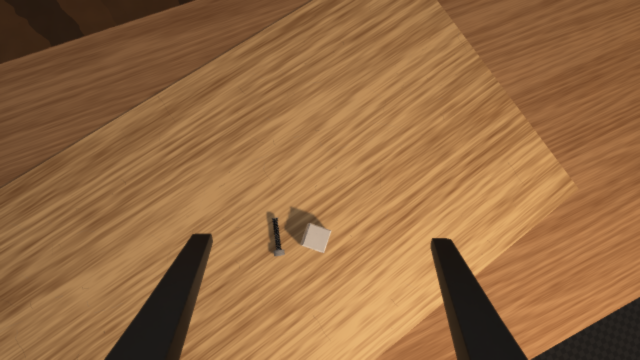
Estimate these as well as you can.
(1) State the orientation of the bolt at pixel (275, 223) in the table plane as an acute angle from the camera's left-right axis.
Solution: 82°.
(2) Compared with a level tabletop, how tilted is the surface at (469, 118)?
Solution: 0°.
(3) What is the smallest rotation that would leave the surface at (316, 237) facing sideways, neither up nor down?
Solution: 90°.
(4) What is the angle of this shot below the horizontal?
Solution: 79°.
